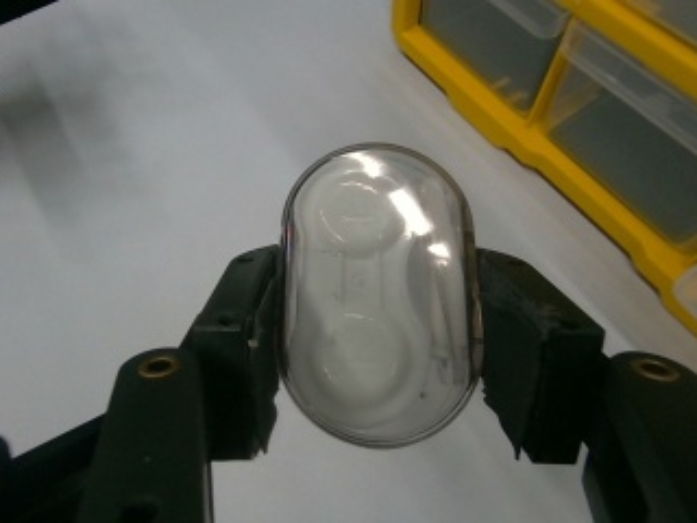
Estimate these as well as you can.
[request] Work out how far the yellow drawer organiser at pixel x=617, y=131 is from the camera's viewpoint. Measure in inches. Just the number.
[reply] 10
[request] Give me the range from the camera to the spot at x=208, y=190. Measure in inches. Just the number.
[reply] 13
[request] Would you say the spot at x=523, y=195 sits under 23in away from the camera? Write 1 for yes and 0 for no.
[reply] 1
